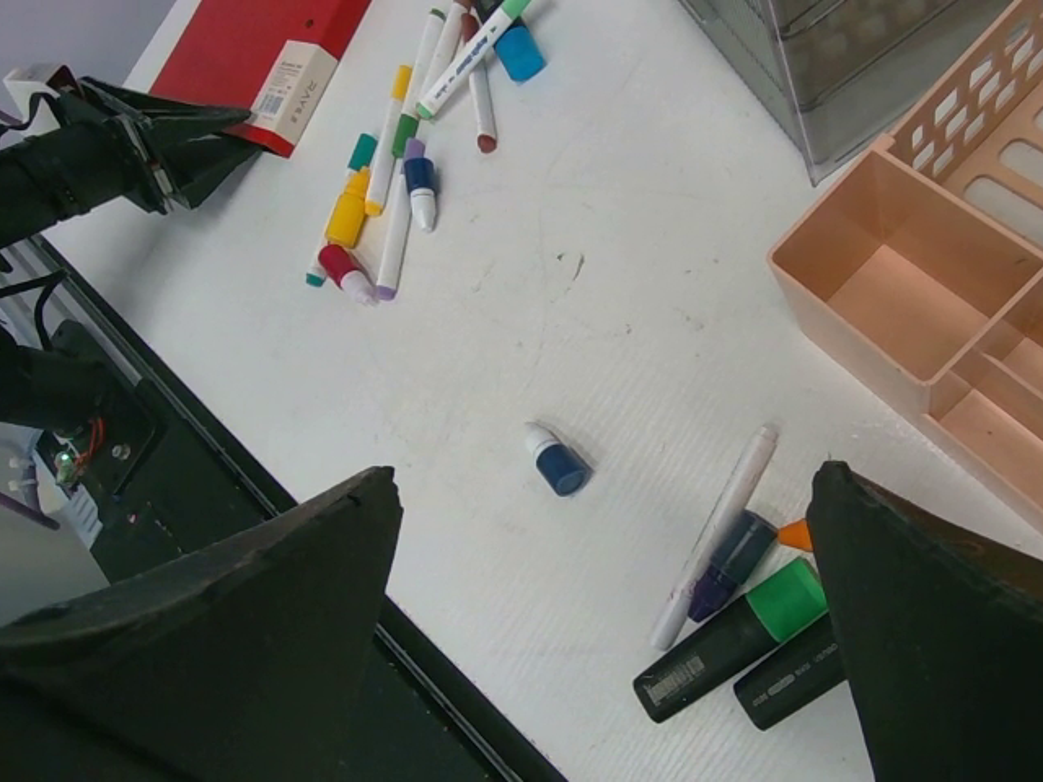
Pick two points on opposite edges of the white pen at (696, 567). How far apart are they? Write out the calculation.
Real span ≈ 12.6 cm
Edge pixels: (655, 647), (771, 426)
Span in the image = √((771 − 655)² + (647 − 426)²) = 250 px
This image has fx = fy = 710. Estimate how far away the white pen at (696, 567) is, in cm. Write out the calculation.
Distance = focal length × real span ÷ span in the image = 710 × 12.6 ÷ 250 = 35.8 cm
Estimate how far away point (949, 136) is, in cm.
32.0
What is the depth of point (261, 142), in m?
0.566
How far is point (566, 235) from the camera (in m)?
0.441
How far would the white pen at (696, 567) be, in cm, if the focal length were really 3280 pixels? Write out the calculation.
Distance = focal length × real span ÷ span in the image = 3280 × 12.6 ÷ 250 = 165.3 cm
